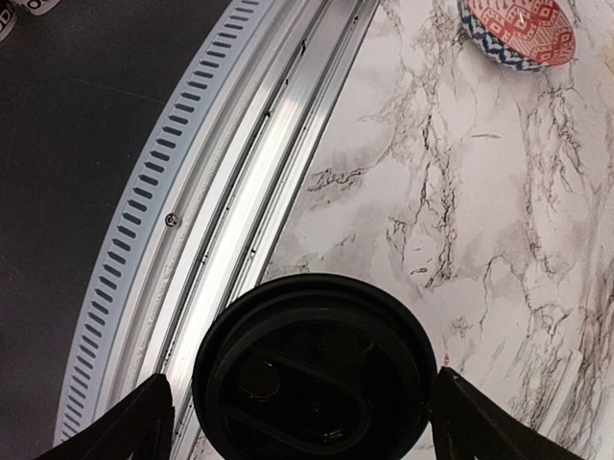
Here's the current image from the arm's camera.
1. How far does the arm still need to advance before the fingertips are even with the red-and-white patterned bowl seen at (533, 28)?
About 219 mm
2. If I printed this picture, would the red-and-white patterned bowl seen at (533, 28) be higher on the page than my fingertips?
Yes
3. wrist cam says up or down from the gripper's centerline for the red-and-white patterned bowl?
Up
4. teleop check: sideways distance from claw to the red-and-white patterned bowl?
224 mm right
